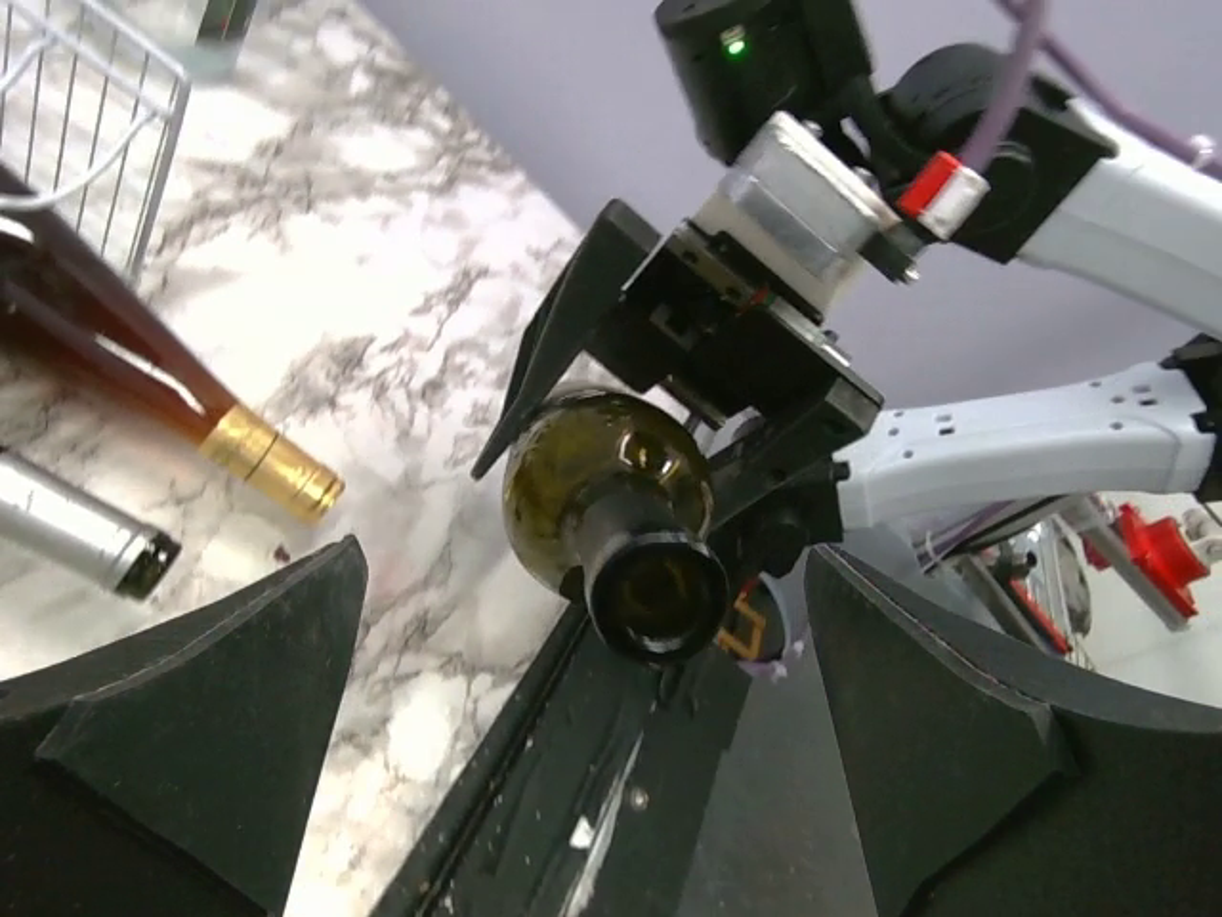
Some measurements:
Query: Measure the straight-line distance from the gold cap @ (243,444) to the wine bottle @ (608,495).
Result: 23.0 cm
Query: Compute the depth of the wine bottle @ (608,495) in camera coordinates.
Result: 19.0 cm
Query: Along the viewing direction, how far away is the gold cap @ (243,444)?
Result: 34.3 cm
